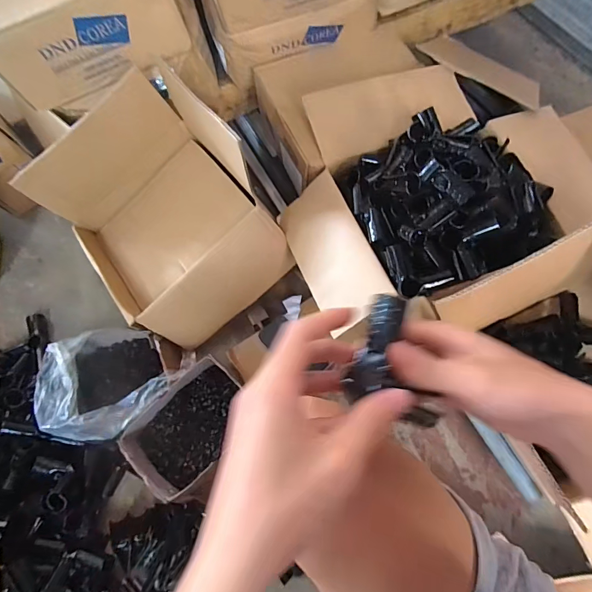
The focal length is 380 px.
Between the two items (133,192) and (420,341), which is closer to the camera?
(420,341)

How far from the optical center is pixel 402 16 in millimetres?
863

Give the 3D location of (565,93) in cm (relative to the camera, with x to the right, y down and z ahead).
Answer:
(74.6, -56.2, 103.1)

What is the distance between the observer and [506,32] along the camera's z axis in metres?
1.113

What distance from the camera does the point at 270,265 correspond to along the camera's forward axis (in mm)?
737

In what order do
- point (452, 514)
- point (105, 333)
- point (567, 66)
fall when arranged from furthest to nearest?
point (567, 66) → point (105, 333) → point (452, 514)

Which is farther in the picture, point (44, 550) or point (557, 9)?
point (557, 9)

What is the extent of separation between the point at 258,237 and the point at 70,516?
1.837 ft

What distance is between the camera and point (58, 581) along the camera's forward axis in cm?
60.3

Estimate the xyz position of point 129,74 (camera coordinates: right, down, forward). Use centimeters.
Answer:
(-29.2, -39.0, 66.6)

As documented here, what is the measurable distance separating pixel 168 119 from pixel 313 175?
32.1cm

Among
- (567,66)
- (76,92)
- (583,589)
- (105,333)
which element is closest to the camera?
(583,589)

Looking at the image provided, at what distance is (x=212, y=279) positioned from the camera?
2.323 ft

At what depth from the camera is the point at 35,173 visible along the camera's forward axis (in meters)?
0.663

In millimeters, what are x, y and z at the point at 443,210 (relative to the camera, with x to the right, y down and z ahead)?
(213, -124, 543)

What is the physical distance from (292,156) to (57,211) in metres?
0.472

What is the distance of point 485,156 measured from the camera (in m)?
0.580

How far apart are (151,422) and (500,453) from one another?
1.982 feet

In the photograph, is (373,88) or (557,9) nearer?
(373,88)

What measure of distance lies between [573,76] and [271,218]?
100.7 centimetres

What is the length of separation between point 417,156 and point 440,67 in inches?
11.11

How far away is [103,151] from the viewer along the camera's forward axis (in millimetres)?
721

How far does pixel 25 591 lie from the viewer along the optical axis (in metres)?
0.586
